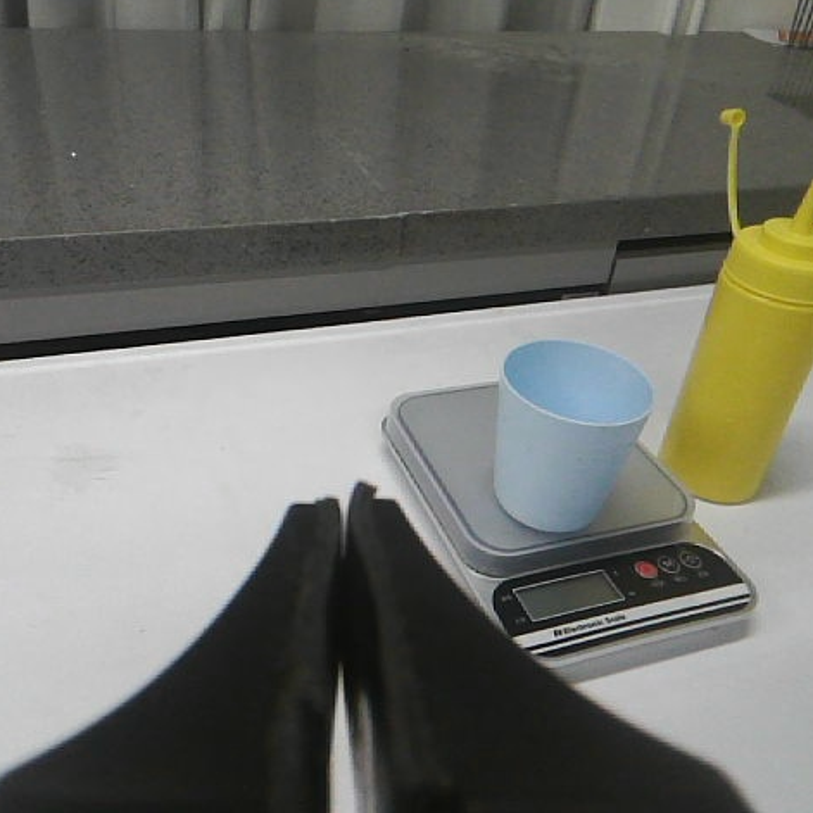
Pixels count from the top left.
Q: Depth estimate for the bottle near (786, 268), please. (Unit: centimetres) Digits only.
A: 45.5
Q: Depth estimate for the scale near (634, 589), please. (Unit: centimetres) Digits only.
A: 44.5
Q: Depth estimate for the cup near (572, 397), please. (Unit: centimetres) Digits only.
A: 46.5
Q: narrower than 10 centimeters, the cup near (572, 397)? Return a boolean.
A: True
Q: If you measured straight from the cup near (572, 397) to the bottle near (786, 268) with a ruler, what would you get? (Unit: centimetres) Digits only.
A: 13.1
Q: What's the end-to-end length of the cup near (572, 397)? (Unit: centimetres) Digits only.
A: 10.0
